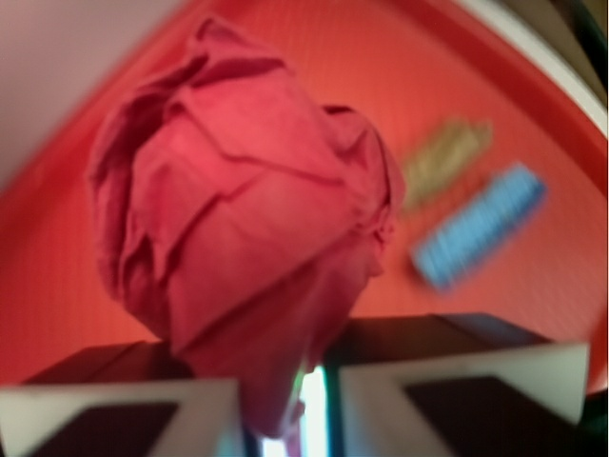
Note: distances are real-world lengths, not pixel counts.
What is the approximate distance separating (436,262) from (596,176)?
0.118 meters

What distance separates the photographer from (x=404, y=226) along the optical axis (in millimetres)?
158

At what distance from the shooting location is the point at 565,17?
16.6 cm

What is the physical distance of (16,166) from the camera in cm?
15.3

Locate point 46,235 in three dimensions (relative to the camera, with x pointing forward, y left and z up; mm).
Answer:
(154, 125, -1)

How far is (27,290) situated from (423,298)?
8.03 inches

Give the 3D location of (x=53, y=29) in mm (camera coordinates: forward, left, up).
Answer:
(155, 130, 112)

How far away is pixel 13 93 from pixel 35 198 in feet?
0.196

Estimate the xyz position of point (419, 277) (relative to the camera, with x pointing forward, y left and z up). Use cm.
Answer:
(15.7, -6.5, -2.2)

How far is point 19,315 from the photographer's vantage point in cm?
15.2

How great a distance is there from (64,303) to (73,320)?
10 mm

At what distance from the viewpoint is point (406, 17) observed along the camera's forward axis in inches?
6.53

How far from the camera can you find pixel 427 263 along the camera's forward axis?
142 millimetres

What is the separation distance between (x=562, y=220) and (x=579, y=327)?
59mm

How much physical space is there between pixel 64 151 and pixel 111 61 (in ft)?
0.175

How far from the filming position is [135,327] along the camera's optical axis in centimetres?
15.4

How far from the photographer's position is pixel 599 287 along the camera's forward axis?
15.7 centimetres

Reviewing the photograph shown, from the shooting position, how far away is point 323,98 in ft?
0.533
